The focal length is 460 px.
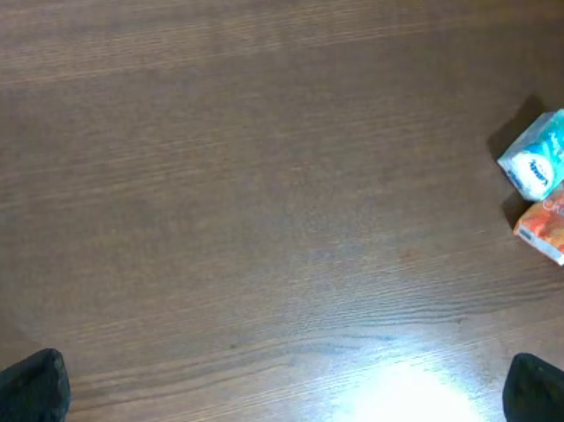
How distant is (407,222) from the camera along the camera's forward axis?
0.42 meters

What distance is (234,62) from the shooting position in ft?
1.30

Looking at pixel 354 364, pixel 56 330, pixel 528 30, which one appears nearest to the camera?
pixel 56 330

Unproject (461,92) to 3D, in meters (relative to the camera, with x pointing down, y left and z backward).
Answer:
(-0.114, -0.173, -0.435)

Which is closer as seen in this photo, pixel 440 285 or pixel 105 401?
pixel 105 401

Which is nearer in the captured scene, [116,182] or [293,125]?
[116,182]

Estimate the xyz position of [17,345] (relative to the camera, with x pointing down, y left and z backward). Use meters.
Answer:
(0.107, 0.210, -0.360)

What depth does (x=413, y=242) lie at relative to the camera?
42.2 cm

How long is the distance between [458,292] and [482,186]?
0.10 metres

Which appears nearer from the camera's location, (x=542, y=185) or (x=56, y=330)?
(x=56, y=330)

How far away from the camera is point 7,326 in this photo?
0.36 metres

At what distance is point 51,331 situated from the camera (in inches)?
14.35

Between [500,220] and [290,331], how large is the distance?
0.23 m

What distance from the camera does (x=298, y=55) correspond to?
407 millimetres

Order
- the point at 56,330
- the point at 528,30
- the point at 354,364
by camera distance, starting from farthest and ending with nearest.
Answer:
the point at 528,30 → the point at 354,364 → the point at 56,330

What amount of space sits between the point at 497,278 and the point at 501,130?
0.475 ft

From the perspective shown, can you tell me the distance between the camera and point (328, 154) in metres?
0.41

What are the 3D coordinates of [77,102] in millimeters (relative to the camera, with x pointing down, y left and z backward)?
(-89, 168, -373)

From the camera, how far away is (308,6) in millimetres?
410

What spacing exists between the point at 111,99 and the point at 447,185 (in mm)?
311

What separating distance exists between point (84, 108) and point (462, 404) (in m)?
0.43

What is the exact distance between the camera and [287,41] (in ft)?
1.33

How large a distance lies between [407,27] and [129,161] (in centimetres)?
28.4
